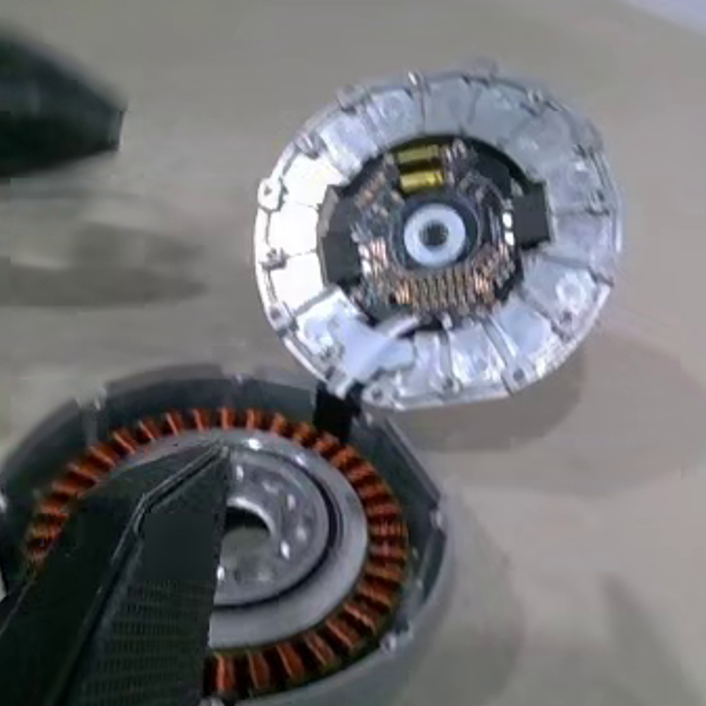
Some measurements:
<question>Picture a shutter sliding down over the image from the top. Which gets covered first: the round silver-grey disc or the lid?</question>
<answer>the lid</answer>
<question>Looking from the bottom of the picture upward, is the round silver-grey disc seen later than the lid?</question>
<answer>no</answer>
